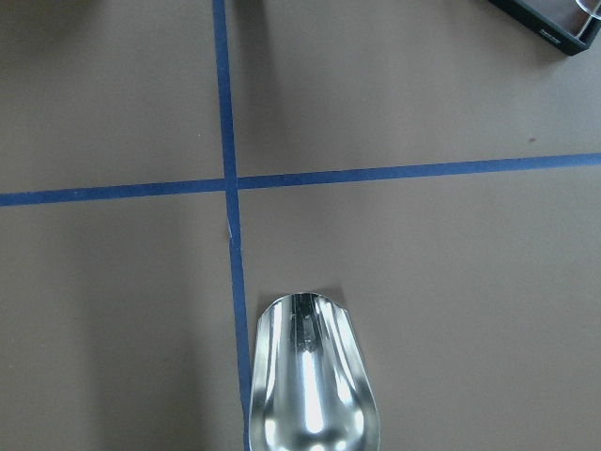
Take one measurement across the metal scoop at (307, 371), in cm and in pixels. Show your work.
True size ≈ 9.1 cm
Edge pixels: (252, 371), (365, 371)
Apparent size = 365 - 252 = 113 px
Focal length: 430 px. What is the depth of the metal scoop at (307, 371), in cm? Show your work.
Distance = focal length · true size / apparent size = 430 · 9.1 / 113 = 34.6 cm
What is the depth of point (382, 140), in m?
0.36
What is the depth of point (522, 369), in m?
0.37
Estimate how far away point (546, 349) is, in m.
0.37
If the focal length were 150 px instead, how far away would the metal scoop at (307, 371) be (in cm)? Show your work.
Distance = focal length · true size / apparent size = 150 · 9.1 / 113 = 12.1 cm
